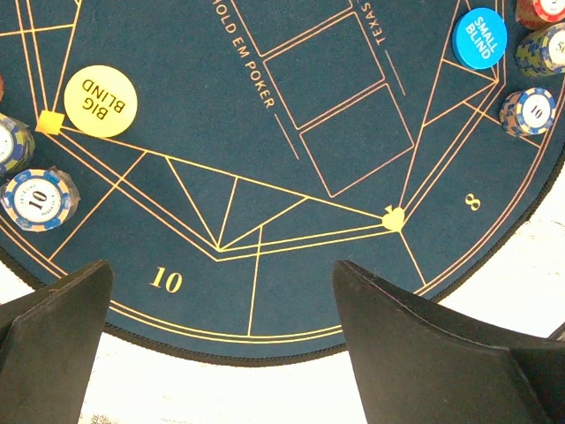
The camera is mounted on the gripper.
| forward end effector travel left to the yellow disc located at [99, 92] | 15.9 cm |
| the blue disc located at [481, 35] from gripper fingertips | 32.6 cm |
